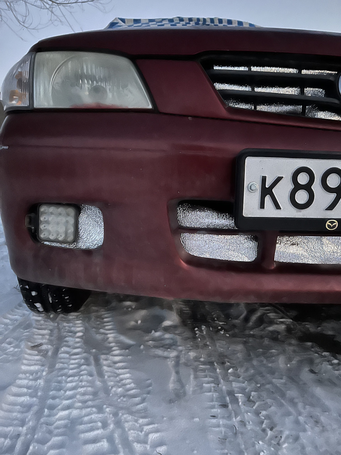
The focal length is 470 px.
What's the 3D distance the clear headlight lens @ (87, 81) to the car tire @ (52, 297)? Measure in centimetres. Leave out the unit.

53.5

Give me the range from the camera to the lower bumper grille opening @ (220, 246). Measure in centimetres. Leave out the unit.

96.5

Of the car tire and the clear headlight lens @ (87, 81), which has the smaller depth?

clear headlight lens

